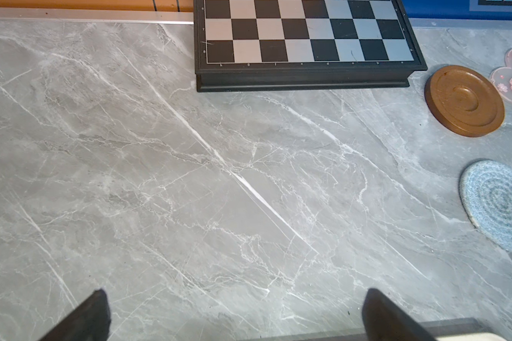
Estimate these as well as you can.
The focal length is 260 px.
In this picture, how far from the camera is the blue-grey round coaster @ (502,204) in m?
0.332 m

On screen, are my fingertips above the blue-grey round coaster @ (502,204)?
No

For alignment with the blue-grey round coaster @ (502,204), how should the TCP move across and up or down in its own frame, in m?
0.347 m to the right, 0.111 m down

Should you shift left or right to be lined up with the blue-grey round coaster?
Right

